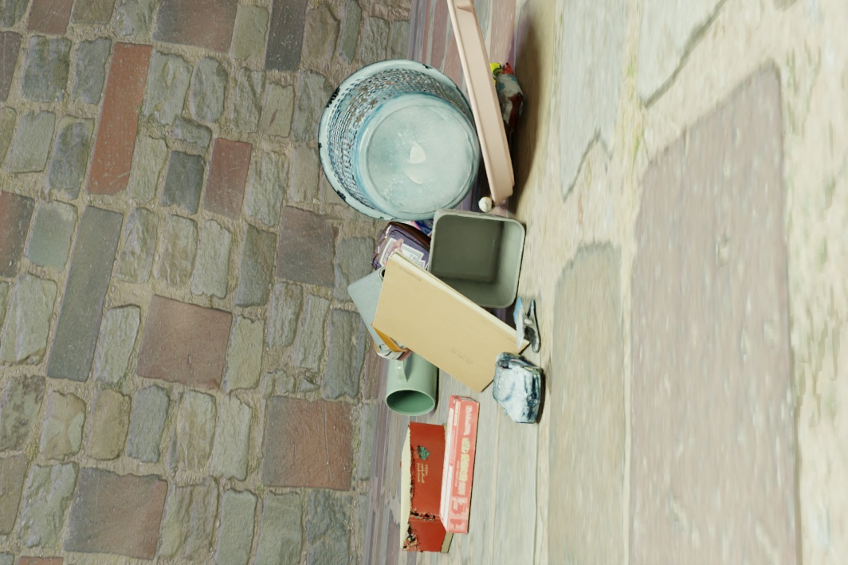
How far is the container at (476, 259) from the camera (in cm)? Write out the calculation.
Endpoints: (481, 213), (481, 307)
Physical size ≈ 9.9 cm
Size in pixels = 307 − 213 = 94 px
Focal length ≈ 730 px
Distance from the camera = focal length × physical size / size in pixels = 730 × 9.9 / 94 = 76.9 cm
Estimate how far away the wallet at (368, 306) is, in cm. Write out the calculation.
Endpoints: (370, 272), (397, 360)
Physical size ≈ 11.3 cm
Size in pixels = √((397 − 370)² + (360 − 272)²) = 92 px
Distance from the camera = focal length × physical size / size in pixels = 730 × 11.3 / 92 = 89.7 cm
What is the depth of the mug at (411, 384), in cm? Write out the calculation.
Endpoints: (412, 353), (411, 416)
Physical size ≈ 10.4 cm
Size in pixels = √((412 − 411)² + (416 − 353)²) = 63 px
Distance from the camera = focal length × physical size / size in pixels = 730 × 10.4 / 63 = 120.5 cm
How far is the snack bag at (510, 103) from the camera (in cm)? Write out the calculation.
Endpoints: (497, 63), (513, 131)
Physical size ≈ 7.6 cm
Size in pixels = √((513 − 497)² + (131 − 63)²) = 70 px
Distance from the camera = focal length × physical size / size in pixels = 730 × 7.6 / 70 = 79.3 cm
